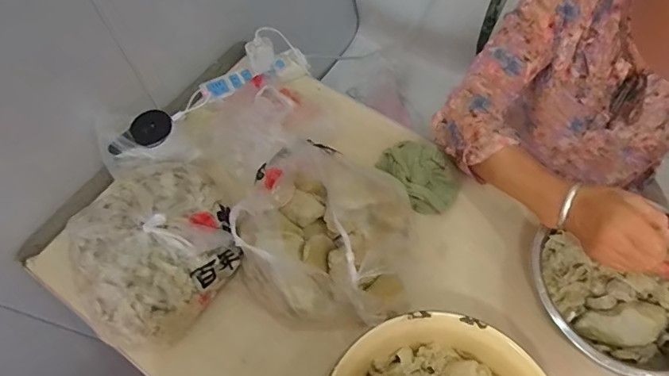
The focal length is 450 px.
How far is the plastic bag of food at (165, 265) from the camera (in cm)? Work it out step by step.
Endpoints: (155, 163), (155, 344)
Real span ≈ 25.1 cm
Span in pixels = 344 - 163 = 181 px
Depth = focal length × real span / span in pixels = 450 × 25.1 / 181 = 62.4 cm
